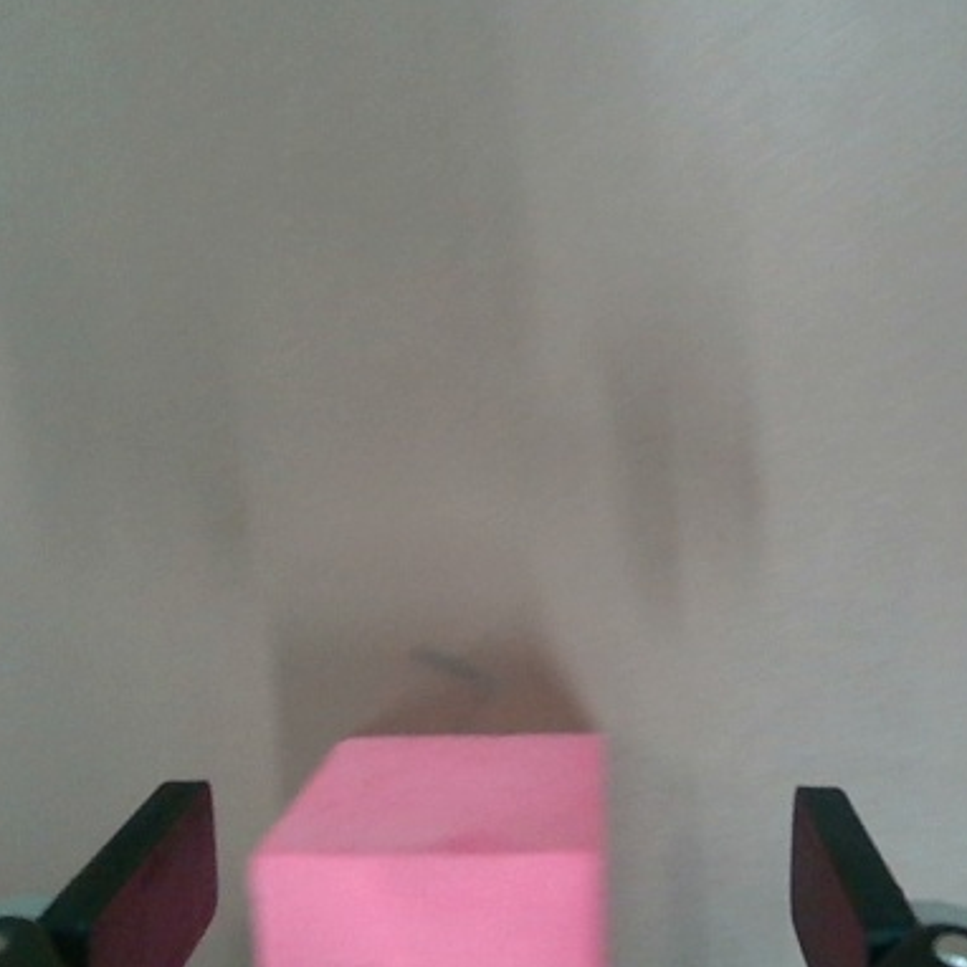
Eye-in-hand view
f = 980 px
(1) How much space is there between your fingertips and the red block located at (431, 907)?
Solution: Around 0.017 m to the red block located at (431, 907).
